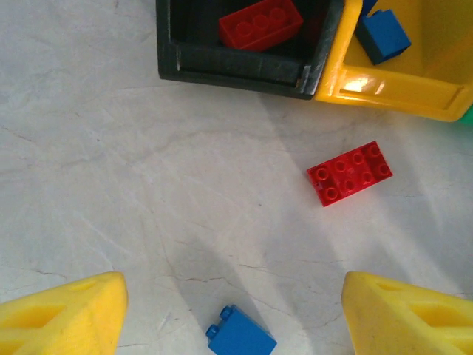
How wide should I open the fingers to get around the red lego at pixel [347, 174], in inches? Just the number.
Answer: 1.2
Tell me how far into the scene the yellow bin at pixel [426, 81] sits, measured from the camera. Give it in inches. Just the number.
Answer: 8.5
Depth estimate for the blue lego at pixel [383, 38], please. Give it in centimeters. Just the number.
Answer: 25.1
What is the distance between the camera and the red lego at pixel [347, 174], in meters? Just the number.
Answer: 0.226
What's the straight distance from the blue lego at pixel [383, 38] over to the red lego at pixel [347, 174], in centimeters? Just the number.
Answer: 12.8
